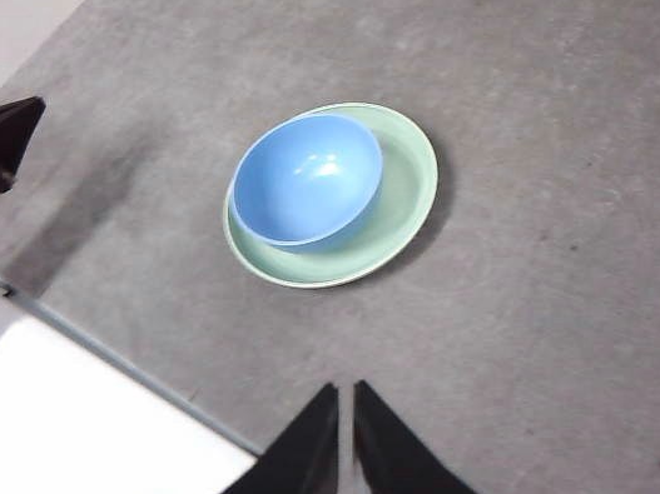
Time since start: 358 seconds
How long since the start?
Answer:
It has been 358 seconds since the start.
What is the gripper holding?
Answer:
Nothing
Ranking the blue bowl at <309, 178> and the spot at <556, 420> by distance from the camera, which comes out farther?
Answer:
Farther: the blue bowl at <309, 178>
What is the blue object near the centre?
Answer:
A bowl
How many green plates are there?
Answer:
One
